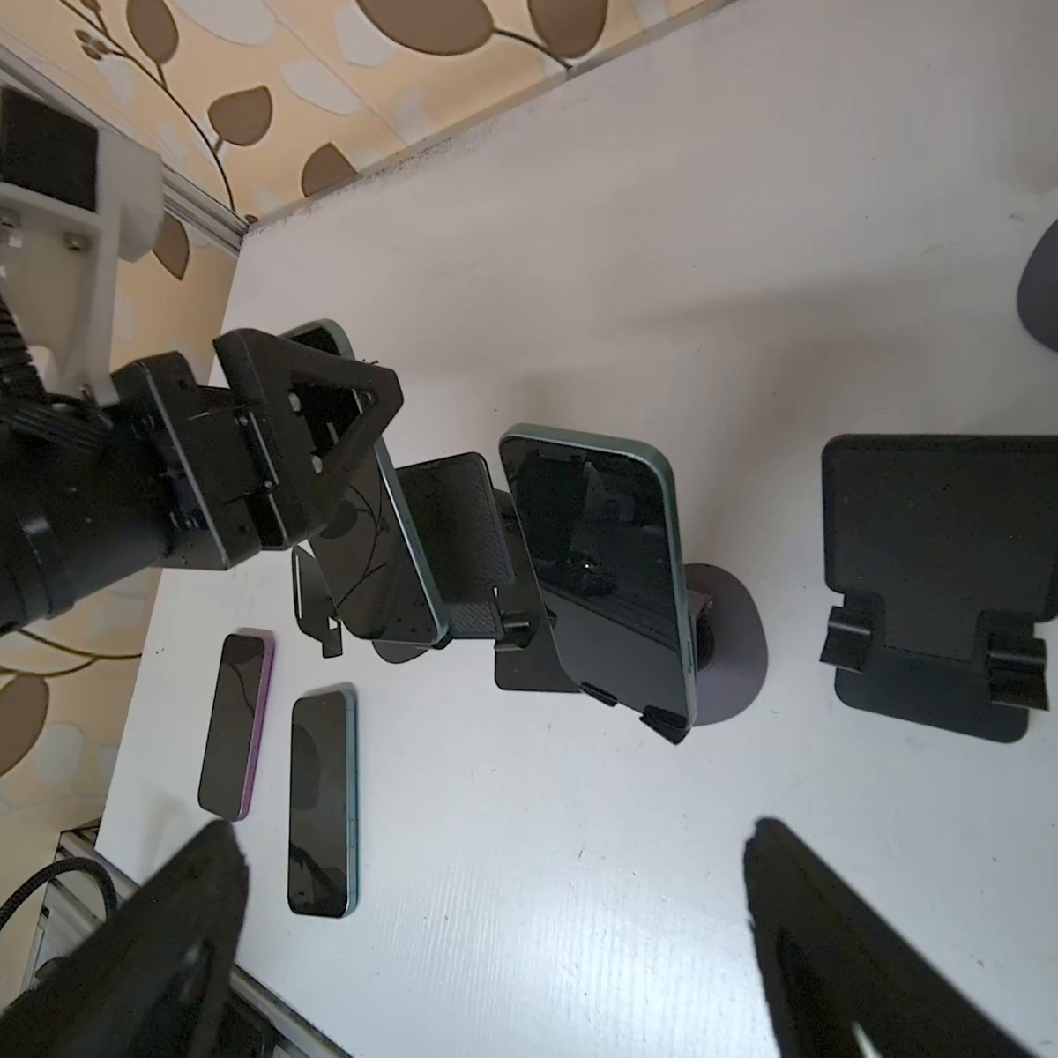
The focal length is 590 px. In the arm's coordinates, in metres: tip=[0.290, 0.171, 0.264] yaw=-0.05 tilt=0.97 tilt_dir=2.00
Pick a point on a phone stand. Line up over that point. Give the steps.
Phone stand: pixel (952, 516)
Spot straight below the gripper: (777, 777)
Error right in the image ≈ 0.084 m
Error up in the image ≈ 0.080 m
Image right, in the arm's axes = (cos(yaw), sin(yaw)) = (cos(-0.05), sin(-0.05)) = (0.999, -0.050)
Image up, in the arm's axes = (-sin(yaw), cos(yaw)) = (0.050, 0.999)
Move = error right × image right + error up × image up = 0.084 × (0.999, -0.050) + 0.080 × (0.050, 0.999) = (0.088, 0.076) m
New position = tip + move = (0.290, 0.171) + (0.088, 0.076) = (0.378, 0.247) m
Distance to move = √(0.088² + 0.076²) = 0.116 m
Lined up already (within 0.02 m)? 0.116 ≥ 0.02, so no
